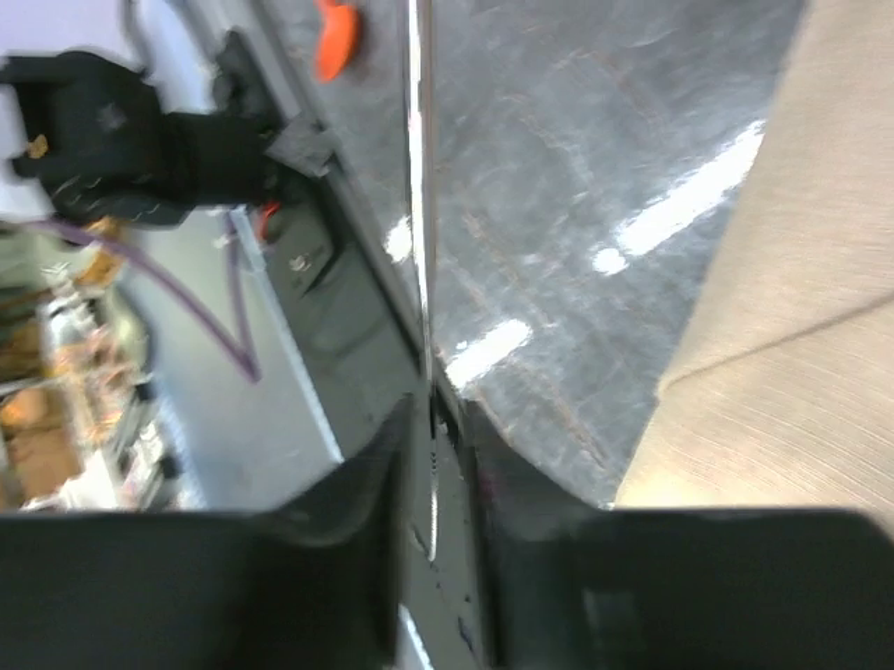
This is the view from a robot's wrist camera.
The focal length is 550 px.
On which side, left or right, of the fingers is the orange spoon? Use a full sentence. Aligning the TCP with the orange spoon requires a shift to the left.
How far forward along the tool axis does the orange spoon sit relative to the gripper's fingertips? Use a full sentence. Along the tool axis, the orange spoon sits beyond the tool tip by 24.2 cm.
